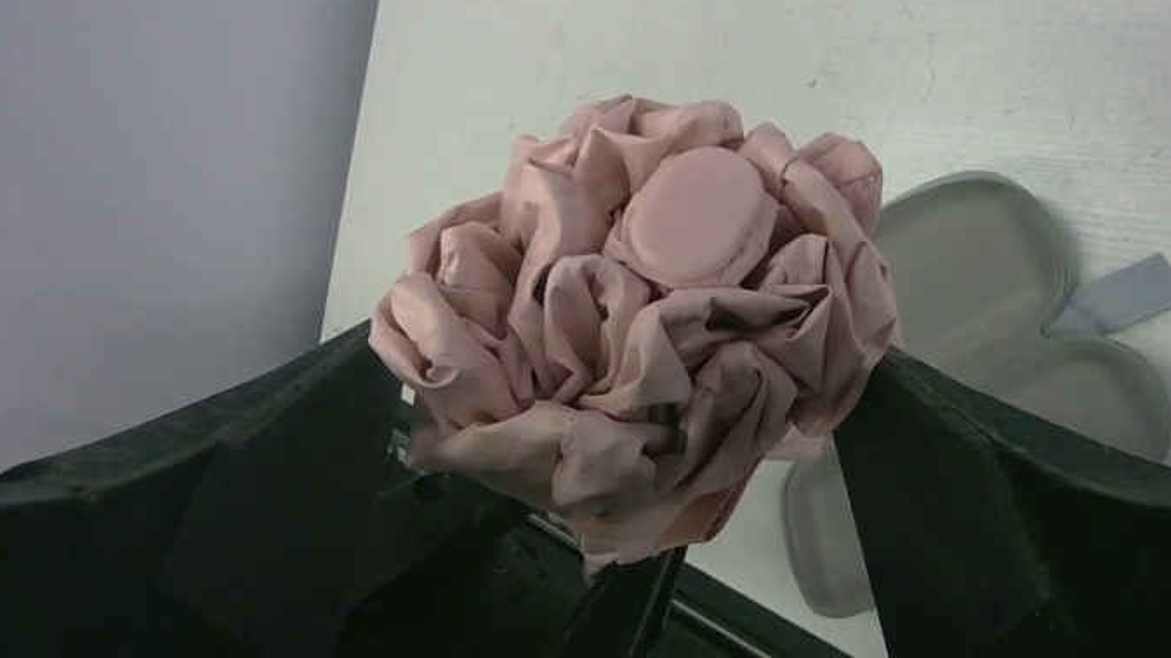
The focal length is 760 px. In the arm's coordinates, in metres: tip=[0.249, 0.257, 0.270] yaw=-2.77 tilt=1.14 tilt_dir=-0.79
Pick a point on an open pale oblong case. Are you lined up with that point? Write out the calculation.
Open pale oblong case: pixel (980, 250)
Where the gripper would land if lowered vertically: (990, 326)
Gap right in the picture ~ -0.001 m
Gap up in the picture ~ 0.036 m
Picture right, in the arm's axes = (cos(yaw), sin(yaw)) = (cos(-2.77), sin(-2.77)) = (-0.932, -0.363)
Picture up, in the arm's axes = (-sin(yaw), cos(yaw)) = (0.363, -0.932)
Move = gap right * picture right + gap up * picture up = -0.001 * (-0.932, -0.363) + 0.036 * (0.363, -0.932) = (0.014, -0.033) m
New position = tip + move = (0.249, 0.257) + (0.014, -0.033) = (0.263, 0.224) m
Distance to move = sqrt(0.014**2 + (-0.033)**2) = 0.036 m
Lined up (within 0.02 m)? 0.036 >= 0.02, so no
